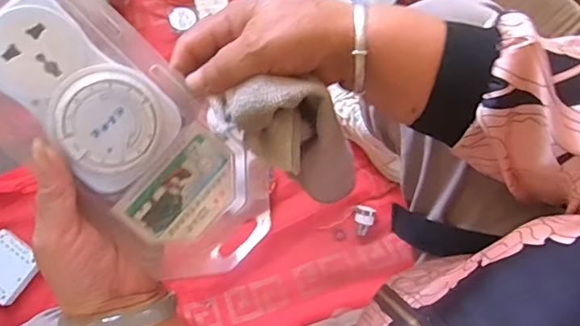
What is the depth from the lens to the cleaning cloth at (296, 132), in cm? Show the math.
Edge pixels: (228, 91), (354, 186)
Real span parallel to the image plane ~ 11.8 cm
Span in pixels = sqrt((354 - 228)**2 + (186 - 91)**2) = 158 px
Focal length ~ 500 px
Depth = focal length * real span / span in pixels = 500 * 11.8 / 158 = 37.3 cm
